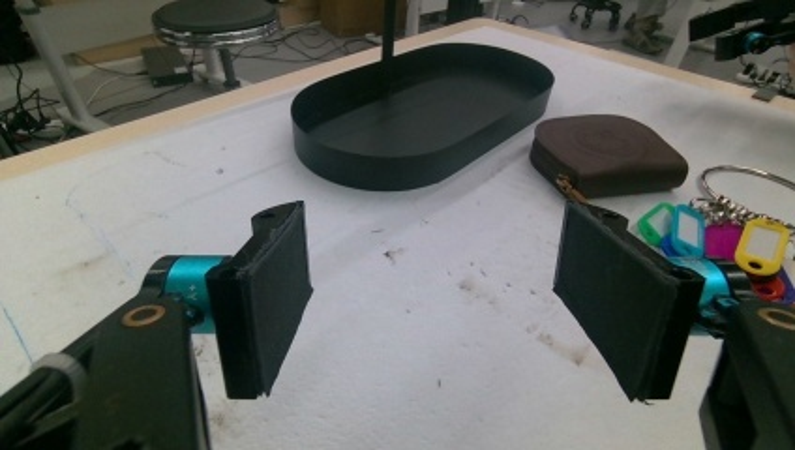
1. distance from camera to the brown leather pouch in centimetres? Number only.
31.3
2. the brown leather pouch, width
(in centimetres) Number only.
11.2
